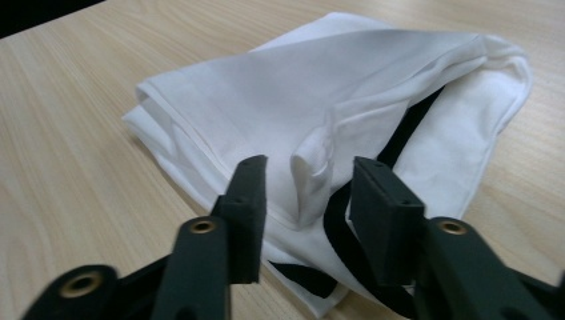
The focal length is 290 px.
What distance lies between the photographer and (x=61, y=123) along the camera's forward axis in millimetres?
213

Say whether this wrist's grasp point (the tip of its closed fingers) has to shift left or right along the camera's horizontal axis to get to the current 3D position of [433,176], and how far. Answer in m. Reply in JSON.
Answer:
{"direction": "right", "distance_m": 0.055}

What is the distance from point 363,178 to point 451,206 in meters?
0.048

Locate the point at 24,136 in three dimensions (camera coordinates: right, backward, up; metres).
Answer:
(-0.186, -0.207, 0.017)

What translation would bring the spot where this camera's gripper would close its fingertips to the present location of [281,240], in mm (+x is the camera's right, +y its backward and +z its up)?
(-9, 4, -24)

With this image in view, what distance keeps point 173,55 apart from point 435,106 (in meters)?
0.216

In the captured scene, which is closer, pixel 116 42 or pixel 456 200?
pixel 456 200

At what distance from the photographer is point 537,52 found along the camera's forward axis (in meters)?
0.210

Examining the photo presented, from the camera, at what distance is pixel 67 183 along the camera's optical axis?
174mm

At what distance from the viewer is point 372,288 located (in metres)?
0.092

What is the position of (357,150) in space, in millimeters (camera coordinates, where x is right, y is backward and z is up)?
(35, -132, 5)

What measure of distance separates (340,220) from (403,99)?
0.227 feet

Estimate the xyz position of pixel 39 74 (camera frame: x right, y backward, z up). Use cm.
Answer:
(-22.0, -26.1, 7.8)

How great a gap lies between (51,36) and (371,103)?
35.4 centimetres

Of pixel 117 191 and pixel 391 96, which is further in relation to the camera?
pixel 117 191

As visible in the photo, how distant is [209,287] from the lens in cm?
5.1

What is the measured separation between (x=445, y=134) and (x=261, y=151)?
0.294ft

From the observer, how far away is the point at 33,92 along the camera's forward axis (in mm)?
242

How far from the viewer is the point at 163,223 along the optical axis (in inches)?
5.86

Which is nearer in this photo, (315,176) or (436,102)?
(315,176)

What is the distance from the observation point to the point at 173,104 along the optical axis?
0.175 meters

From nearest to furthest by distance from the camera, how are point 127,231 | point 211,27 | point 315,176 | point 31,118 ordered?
point 315,176, point 127,231, point 31,118, point 211,27

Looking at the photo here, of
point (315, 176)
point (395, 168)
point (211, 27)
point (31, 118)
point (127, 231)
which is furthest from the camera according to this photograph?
point (211, 27)

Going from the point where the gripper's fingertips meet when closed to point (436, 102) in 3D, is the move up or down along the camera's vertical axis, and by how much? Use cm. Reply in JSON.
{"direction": "up", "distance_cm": 3.7}

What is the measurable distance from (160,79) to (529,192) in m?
0.215

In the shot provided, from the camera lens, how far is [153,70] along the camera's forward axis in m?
0.245

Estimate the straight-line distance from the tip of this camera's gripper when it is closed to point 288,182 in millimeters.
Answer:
14
